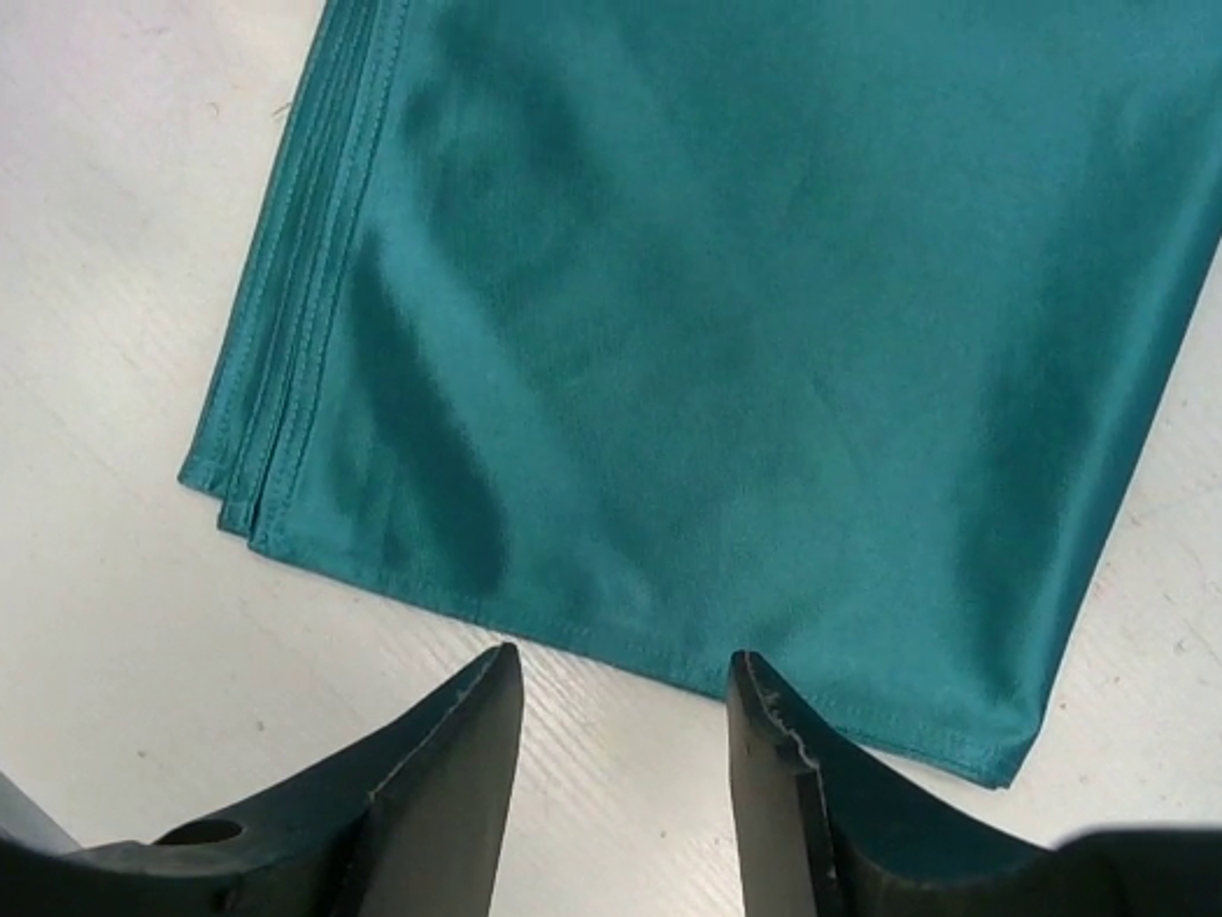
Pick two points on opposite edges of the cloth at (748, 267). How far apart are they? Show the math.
True size: about 25.4 cm
Edges: (288, 123), (1157, 396)
Size in pixels = sqrt((1157 - 288)^2 + (396 - 123)^2) = 911 px
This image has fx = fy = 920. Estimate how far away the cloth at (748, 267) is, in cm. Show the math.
Depth = focal length * true size / size in pixels = 920 * 25.4 / 911 = 25.7 cm
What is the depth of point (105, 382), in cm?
26.1
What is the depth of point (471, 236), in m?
0.254
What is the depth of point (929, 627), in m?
0.264
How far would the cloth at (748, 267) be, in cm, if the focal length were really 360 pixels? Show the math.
Depth = focal length * true size / size in pixels = 360 * 25.4 / 911 = 10.0 cm
